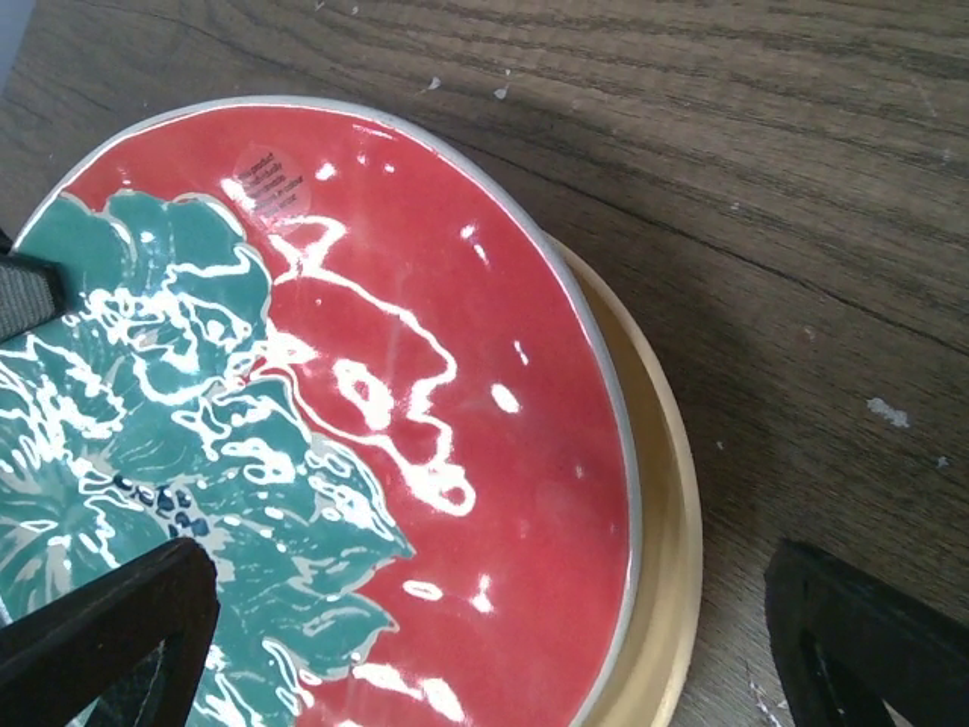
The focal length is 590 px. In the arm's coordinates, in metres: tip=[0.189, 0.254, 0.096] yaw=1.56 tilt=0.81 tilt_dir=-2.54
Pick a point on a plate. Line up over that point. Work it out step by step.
Plate: at (327, 367)
Going straight down, the gripper lands at: (608, 547)
Offset right in the image ≈ -0.078 m
Offset up in the image ≈ 0.048 m
Image right, in the arm's axes = (cos(yaw), sin(yaw)) = (cos(1.56), sin(1.56)) = (0.011, 1.000)
Image up, in the arm's axes = (-sin(yaw), cos(yaw)) = (-1.000, 0.011)
Move = offset right × image right + offset up × image up = -0.078 × (0.011, 1.000) + 0.048 × (-1.000, 0.011) = (-0.049, -0.077) m
Goal = tip + move = (0.189, 0.254) + (-0.049, -0.077) = (0.140, 0.177) m
Distance to move = √((-0.049)² + (-0.077)²) = 0.091 m
Lined up already (within 0.02 m)? 0.091 ≥ 0.02, so no
